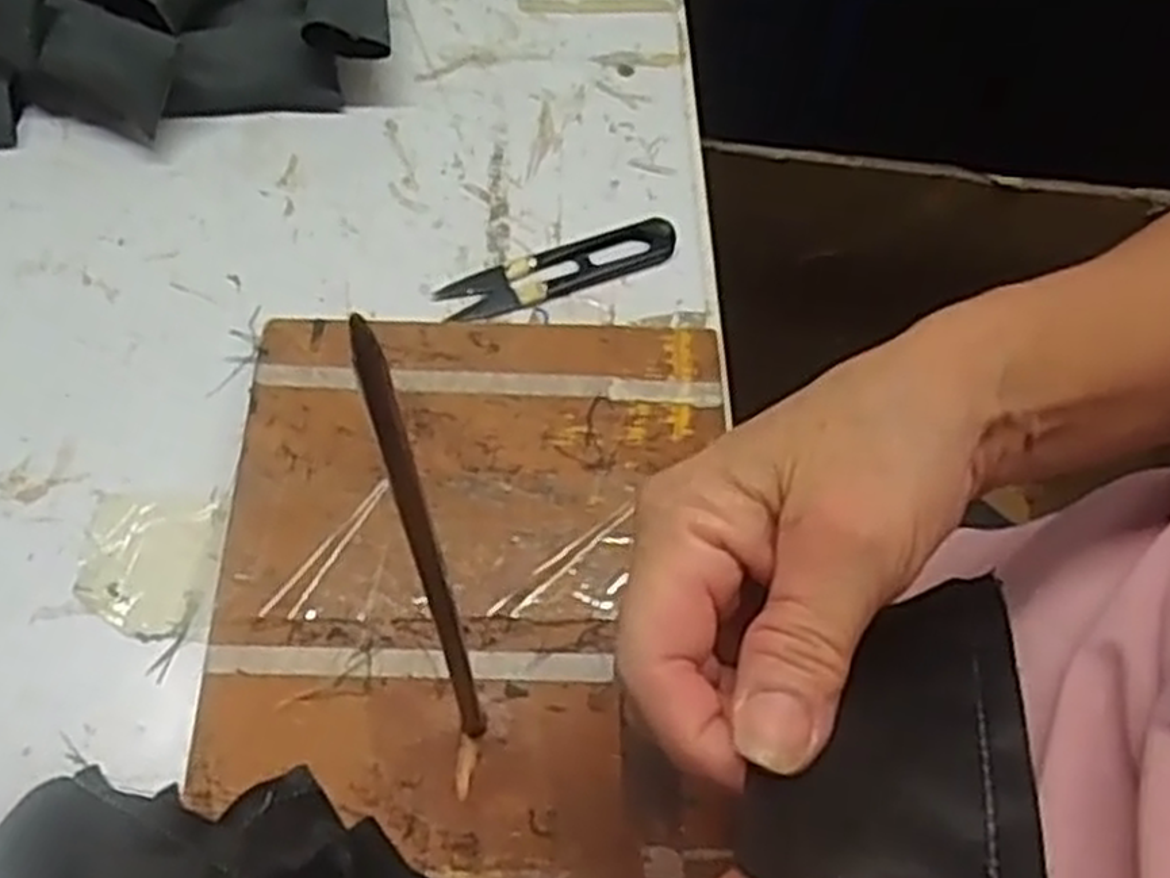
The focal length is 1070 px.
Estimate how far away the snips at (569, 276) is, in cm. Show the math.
Endpoints: (436, 301), (674, 227)
Physical size ≈ 10.3 cm
Apparent size = √((674 - 436)² + (301 - 227)²) = 249 px
Distance from the camera = focal length × physical size / apparent size = 1070 × 10.3 / 249 = 44.3 cm
